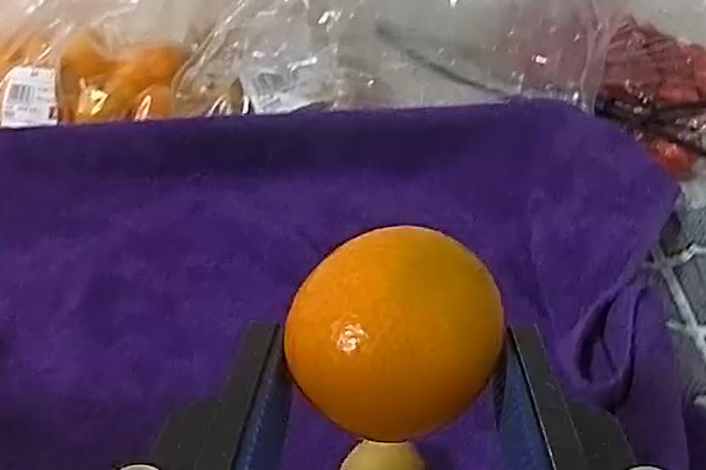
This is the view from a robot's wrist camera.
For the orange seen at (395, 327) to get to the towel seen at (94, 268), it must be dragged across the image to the left.
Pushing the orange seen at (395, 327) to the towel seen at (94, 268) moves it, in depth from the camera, farther
